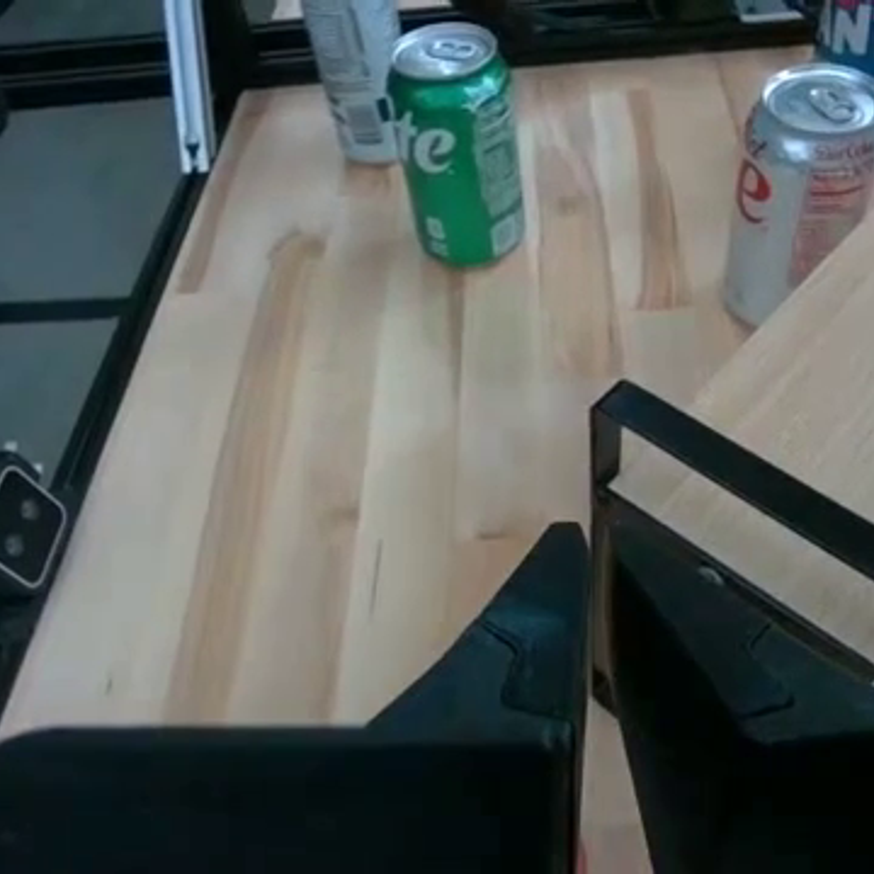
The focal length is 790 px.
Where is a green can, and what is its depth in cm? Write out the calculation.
Location: (450, 81)
Opposite edges: (399, 150), (515, 139)
Size in the image = √((515 - 399)² + (150 - 139)²) = 117 px
True size ≈ 6.1 cm
Depth = focal length · true size / size in the image = 790 · 6.1 / 117 = 41.2 cm
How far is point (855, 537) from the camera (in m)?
0.151
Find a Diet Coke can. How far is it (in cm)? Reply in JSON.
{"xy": [816, 129], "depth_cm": 33.3}
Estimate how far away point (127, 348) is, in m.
0.454
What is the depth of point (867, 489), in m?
0.195
